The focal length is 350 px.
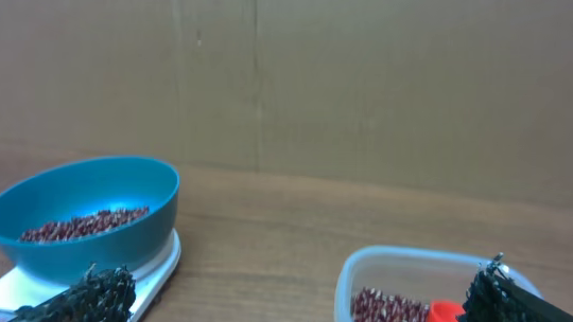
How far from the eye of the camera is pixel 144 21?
0.584 metres

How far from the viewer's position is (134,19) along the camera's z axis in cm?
58.8

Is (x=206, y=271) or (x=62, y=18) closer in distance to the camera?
(x=206, y=271)

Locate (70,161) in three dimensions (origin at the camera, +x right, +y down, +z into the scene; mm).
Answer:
(-411, 1, 675)

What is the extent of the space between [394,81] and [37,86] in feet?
2.205

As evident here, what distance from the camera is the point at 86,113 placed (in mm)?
689

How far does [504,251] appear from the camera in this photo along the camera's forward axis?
1.400ft

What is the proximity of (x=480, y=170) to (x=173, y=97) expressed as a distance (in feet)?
1.772

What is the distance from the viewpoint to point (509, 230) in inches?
18.54

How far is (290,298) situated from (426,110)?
352 millimetres

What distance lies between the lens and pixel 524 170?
0.527 meters

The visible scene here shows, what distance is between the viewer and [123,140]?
0.693 meters

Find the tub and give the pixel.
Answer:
(431, 294)

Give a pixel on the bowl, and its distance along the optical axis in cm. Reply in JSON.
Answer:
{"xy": [82, 222], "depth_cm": 39.7}

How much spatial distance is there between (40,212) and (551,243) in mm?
628

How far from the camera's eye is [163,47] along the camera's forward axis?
594 mm

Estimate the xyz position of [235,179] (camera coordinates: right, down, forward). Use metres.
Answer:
(-0.090, 0.033, 0.614)

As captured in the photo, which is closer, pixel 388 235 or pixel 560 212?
pixel 388 235

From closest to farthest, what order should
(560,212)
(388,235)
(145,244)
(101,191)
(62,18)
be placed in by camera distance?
(145,244) → (101,191) → (388,235) → (560,212) → (62,18)
